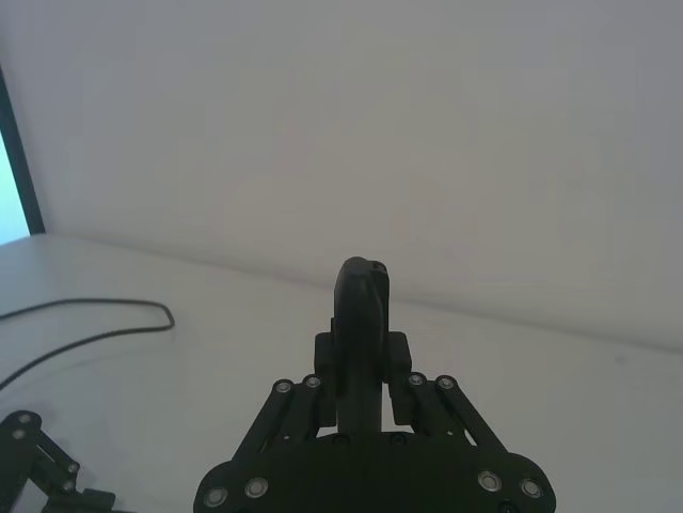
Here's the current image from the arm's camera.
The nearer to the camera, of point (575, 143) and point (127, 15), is point (575, 143).
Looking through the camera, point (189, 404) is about 38 cm away.
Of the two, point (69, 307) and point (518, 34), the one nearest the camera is point (518, 34).
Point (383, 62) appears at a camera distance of 46 cm.
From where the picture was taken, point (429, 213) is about 51 cm away.
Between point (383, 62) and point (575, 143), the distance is 22 cm.
